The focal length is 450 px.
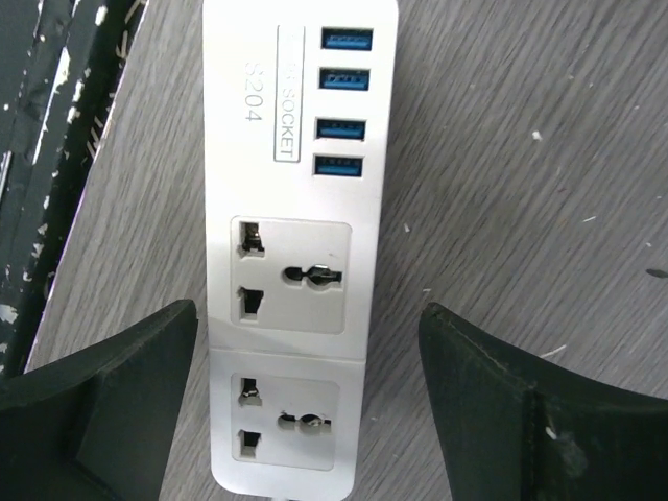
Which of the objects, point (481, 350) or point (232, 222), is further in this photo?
point (232, 222)

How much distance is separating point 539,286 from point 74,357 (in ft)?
0.46

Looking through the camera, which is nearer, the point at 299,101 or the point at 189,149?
the point at 299,101

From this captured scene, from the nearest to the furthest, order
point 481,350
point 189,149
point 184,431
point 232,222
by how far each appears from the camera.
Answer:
point 481,350 → point 232,222 → point 189,149 → point 184,431

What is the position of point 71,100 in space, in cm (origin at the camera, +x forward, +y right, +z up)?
(14.6, -8.8, 5.0)

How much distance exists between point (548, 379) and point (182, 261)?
0.12m

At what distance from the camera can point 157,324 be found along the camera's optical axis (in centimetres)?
11.7

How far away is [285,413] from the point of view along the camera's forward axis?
14.2 centimetres

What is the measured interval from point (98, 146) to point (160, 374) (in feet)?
0.28

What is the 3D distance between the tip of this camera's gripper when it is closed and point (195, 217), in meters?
0.05

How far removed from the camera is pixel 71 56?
14.2 centimetres

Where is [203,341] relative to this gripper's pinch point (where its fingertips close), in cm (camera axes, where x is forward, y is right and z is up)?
(2.1, -4.0, -1.5)

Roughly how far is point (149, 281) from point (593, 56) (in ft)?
0.53

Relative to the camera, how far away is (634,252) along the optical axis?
15.3 cm

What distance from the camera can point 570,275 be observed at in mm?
156

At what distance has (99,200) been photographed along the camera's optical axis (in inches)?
6.13

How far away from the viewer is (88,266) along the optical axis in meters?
0.16

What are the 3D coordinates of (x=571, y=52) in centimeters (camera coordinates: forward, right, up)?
(13.7, 7.0, 5.9)

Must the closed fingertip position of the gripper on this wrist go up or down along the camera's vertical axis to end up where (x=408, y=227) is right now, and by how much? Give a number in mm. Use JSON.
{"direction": "up", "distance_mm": 28}

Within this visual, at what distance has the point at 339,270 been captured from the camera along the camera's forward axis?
0.420ft

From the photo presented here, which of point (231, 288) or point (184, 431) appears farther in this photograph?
point (184, 431)

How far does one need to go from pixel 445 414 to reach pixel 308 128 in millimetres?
83

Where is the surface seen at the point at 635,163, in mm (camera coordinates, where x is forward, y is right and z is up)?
(145, 94, 27)

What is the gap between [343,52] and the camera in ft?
0.37

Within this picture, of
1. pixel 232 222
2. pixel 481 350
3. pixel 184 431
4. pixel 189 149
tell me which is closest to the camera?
pixel 481 350

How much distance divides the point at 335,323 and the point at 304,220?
32 mm

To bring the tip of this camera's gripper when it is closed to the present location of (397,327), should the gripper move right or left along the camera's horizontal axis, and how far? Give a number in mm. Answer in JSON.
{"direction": "right", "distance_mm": 33}
